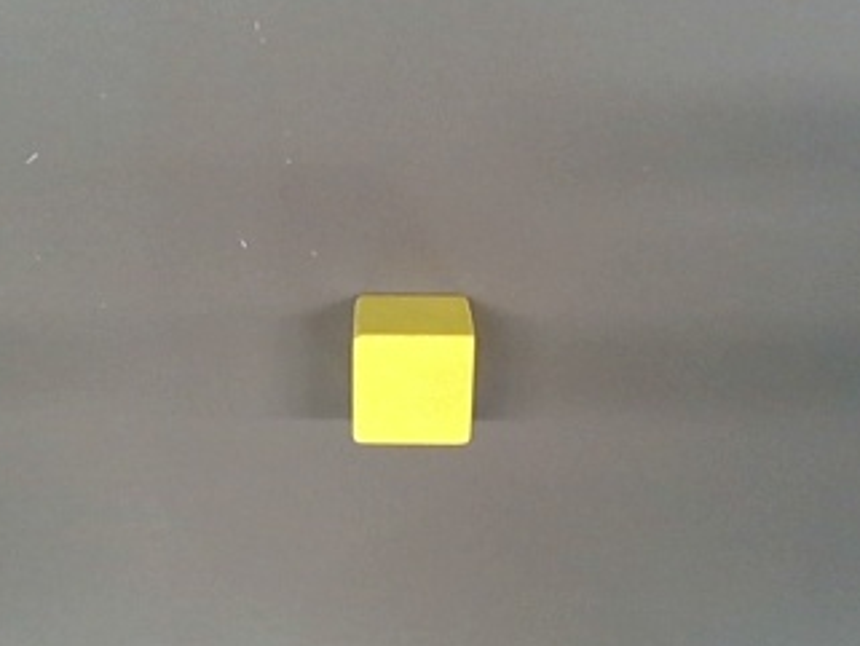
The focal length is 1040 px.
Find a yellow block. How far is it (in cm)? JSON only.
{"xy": [411, 336], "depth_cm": 41.5}
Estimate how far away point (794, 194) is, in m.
0.44
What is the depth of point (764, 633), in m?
0.53
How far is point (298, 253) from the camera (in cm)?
45.3
